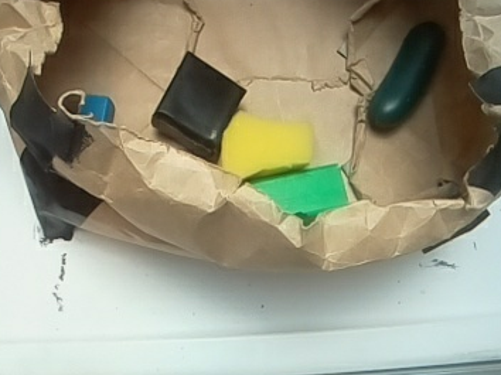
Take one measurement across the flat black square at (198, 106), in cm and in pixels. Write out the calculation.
True size ≈ 4.0 cm
Opposite edges: (166, 89), (228, 122)
Size in the image = √((228 − 166)² + (122 − 89)²) = 70 px
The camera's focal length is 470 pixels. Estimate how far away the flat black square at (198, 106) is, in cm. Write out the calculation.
Depth = focal length × true size ÷ size in the image = 470 × 4.0 ÷ 70 = 26.9 cm
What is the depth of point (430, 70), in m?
0.27
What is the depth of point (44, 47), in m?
0.20
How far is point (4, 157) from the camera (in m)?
0.29
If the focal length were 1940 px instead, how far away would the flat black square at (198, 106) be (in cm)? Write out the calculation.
Depth = focal length × true size ÷ size in the image = 1940 × 4.0 ÷ 70 = 110.9 cm
